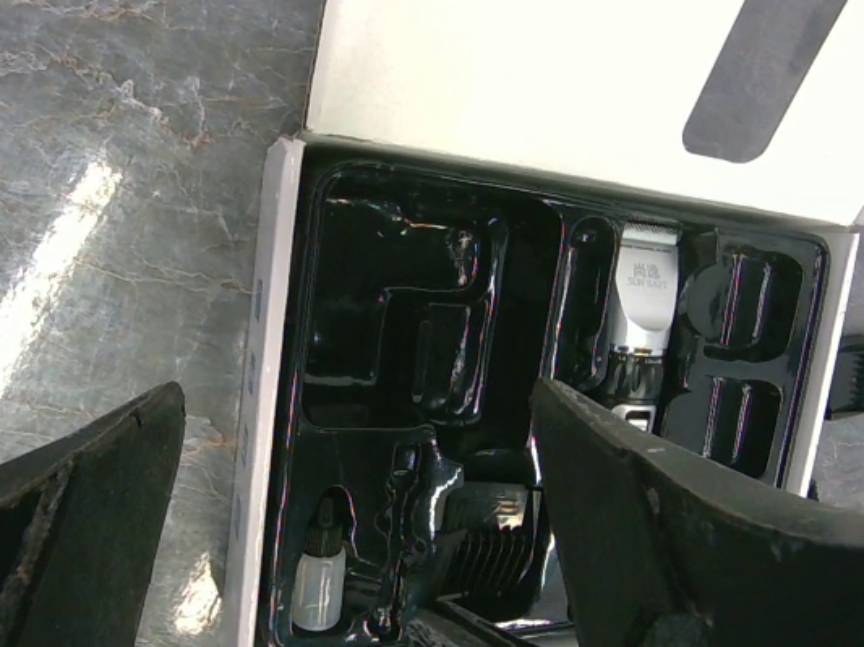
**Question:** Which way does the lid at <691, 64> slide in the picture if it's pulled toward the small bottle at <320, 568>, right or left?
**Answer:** Left

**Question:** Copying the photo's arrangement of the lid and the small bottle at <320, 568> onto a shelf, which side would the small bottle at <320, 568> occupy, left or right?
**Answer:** Left

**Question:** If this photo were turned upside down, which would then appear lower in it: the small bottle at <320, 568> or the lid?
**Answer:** The lid

